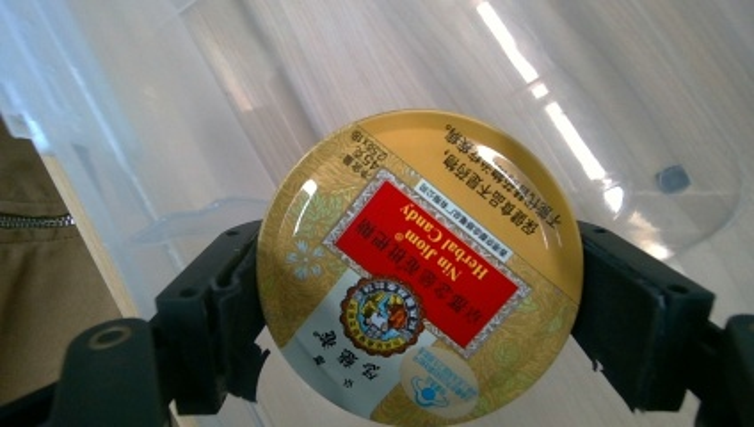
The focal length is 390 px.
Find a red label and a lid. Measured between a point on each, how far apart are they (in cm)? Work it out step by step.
Red label: pixel (397, 241), depth ≈ 7.3 cm
Lid: pixel (422, 264), depth ≈ 7.4 cm
Gap in the image plane ≈ 0.6 cm
Depth gap = 7.4 − 7.3 = 0.1 cm
Distance = √(gap in the image plane² + depth gap²) = √(0.6² + 0.1²) = 0.6 cm
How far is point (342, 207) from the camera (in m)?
0.073
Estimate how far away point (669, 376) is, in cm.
6.5
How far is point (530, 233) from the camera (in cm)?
7.3
